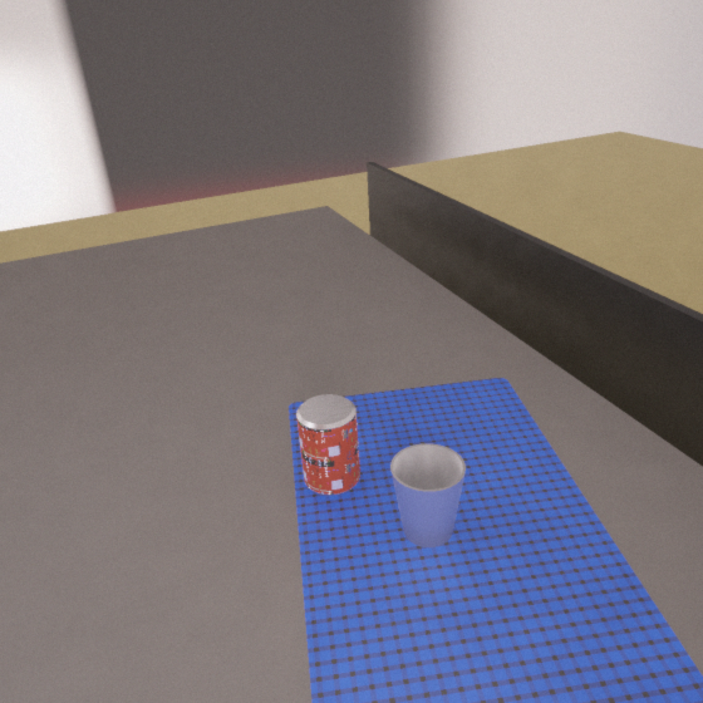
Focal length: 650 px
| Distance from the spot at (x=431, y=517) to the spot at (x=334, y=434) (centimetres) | 15.1 |
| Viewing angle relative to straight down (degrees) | 61 |
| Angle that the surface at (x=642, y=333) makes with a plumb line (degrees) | 0 |
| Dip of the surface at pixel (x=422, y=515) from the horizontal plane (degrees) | 82 |
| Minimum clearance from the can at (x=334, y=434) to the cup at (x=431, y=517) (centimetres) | 7.4 |
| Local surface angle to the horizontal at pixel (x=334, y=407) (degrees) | 0 |
